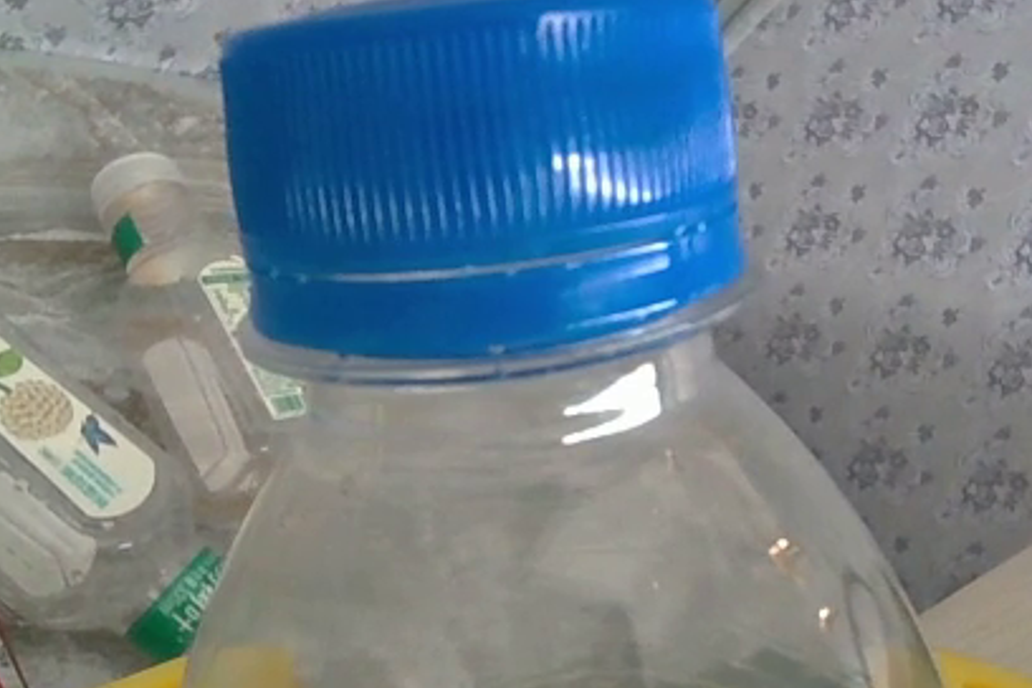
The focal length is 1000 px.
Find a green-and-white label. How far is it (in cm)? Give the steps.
Position in the image: (87, 459)
Endpoints: (18, 453), (71, 396)
Size in the image = √((71 − 18)² + (453 − 396)²) = 78 px
Physical size ≈ 2.6 cm
Depth = focal length × physical size ÷ size in the image = 1000 × 2.6 ÷ 78 = 33.3 cm
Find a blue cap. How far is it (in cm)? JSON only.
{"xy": [481, 170], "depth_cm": 5.7}
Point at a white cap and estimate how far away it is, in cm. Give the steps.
Position in the image: (132, 170)
Endpoints: (95, 206), (167, 159)
Size in the image = √((167 − 95)² + (206 − 159)²) = 86 px
Physical size ≈ 3.7 cm
Depth = focal length × physical size ÷ size in the image = 1000 × 3.7 ÷ 86 = 43.0 cm
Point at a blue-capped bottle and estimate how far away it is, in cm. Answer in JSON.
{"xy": [565, 663], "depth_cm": 6.2}
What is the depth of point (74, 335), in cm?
42.0
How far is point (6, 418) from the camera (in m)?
0.315
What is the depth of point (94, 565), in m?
0.322
